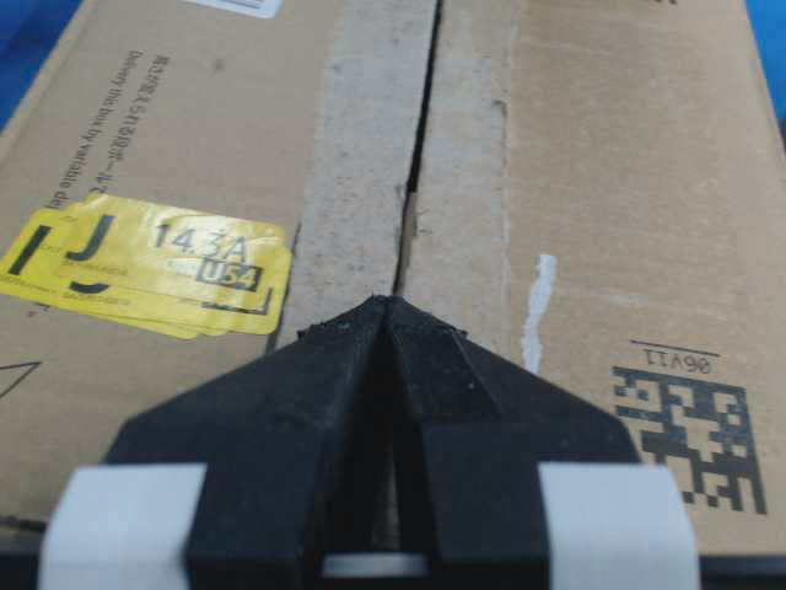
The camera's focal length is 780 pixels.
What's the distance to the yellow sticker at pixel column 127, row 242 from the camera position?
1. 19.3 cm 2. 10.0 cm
1. 19.3 cm
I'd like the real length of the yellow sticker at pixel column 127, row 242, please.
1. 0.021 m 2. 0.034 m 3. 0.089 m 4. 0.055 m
4. 0.055 m
